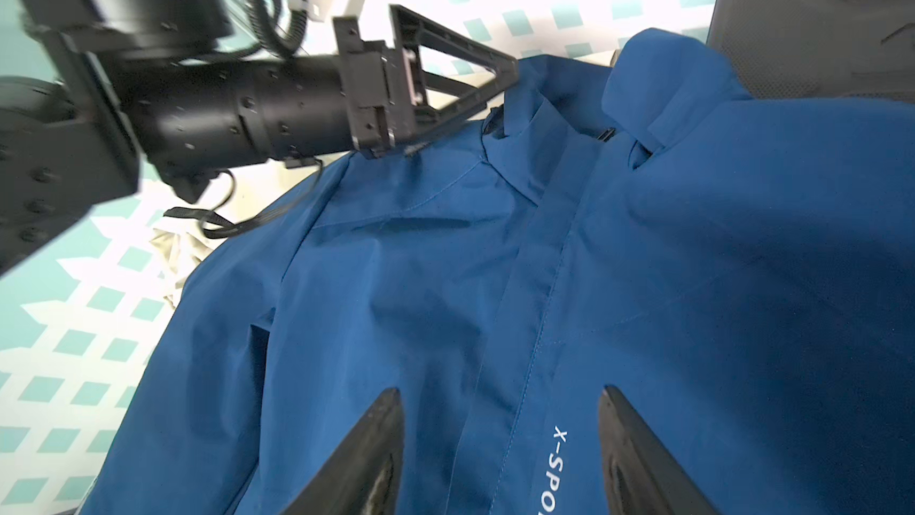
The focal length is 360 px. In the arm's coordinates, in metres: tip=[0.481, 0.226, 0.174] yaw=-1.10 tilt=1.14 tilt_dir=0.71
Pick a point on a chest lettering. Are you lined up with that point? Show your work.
Chest lettering: at (552, 483)
Where the gripper would land if lowered vertically: (592, 443)
Offset right in the picture ≈ -0.032 m
Offset up in the picture ≈ -0.013 m
Picture right, in the arm's axes = (cos(yaw), sin(yaw)) = (cos(-1.10), sin(-1.10)) = (0.454, -0.891)
Picture up, in the arm's axes = (-sin(yaw), cos(yaw)) = (0.891, 0.454)
Move = offset right · picture right + offset up · picture up = -0.032 · (0.454, -0.891) + (-0.013) · (0.891, 0.454) = (-0.026, 0.023) m
Goal = tip + move = (0.481, 0.226) + (-0.026, 0.023) = (0.455, 0.249) m
Distance to move = √((-0.026)² + 0.023²) = 0.035 m
Lined up (within 0.02 m)? 0.035 ≥ 0.02, so no
